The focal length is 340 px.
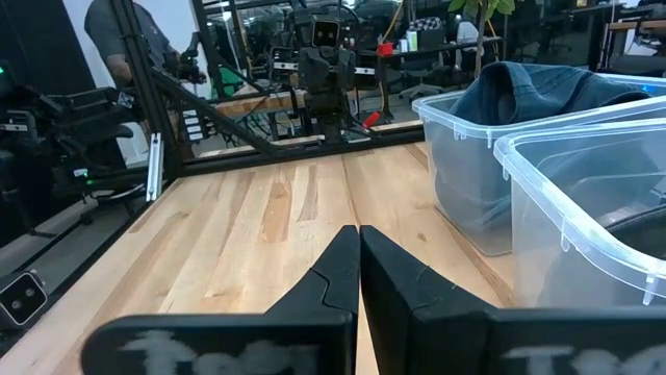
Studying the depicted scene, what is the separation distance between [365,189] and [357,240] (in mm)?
481

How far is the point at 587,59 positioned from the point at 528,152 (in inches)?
174.53

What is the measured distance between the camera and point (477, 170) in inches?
13.60

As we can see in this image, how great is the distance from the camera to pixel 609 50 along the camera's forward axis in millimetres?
3083

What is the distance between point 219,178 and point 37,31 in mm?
2818

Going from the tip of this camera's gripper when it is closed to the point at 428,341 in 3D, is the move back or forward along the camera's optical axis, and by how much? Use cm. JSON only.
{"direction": "back", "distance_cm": 5.5}

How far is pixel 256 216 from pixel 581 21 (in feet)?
14.624

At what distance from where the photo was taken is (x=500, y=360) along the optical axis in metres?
0.037

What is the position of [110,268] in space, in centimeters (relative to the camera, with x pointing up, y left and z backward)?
(-10.8, 29.7, -45.2)

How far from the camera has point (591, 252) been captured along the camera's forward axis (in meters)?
0.141

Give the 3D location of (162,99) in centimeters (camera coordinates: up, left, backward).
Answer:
(18.6, 35.6, -71.0)

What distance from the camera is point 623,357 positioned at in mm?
36

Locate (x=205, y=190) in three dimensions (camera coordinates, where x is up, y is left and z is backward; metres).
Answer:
(-0.005, 0.251, -0.674)

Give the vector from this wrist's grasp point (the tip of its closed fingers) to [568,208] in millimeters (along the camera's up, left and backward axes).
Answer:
(8, -105, -55)

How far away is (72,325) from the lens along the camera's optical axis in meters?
0.358

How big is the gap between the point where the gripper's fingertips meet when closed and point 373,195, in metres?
0.441

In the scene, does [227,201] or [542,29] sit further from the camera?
[542,29]

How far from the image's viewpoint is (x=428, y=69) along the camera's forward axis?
14.364ft

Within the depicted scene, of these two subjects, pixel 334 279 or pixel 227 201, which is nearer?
pixel 334 279

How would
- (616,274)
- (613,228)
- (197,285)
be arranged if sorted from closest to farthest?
(616,274)
(613,228)
(197,285)

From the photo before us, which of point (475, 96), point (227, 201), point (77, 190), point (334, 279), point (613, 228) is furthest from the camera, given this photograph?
point (77, 190)

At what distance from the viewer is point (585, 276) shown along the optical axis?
0.625 ft

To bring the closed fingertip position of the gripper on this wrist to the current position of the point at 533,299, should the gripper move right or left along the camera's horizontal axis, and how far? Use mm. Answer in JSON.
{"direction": "right", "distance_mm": 153}

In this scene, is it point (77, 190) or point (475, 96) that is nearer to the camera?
point (475, 96)

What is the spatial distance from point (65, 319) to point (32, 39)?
3027 millimetres

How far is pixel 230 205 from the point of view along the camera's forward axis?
0.589m

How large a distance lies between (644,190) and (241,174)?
0.633m
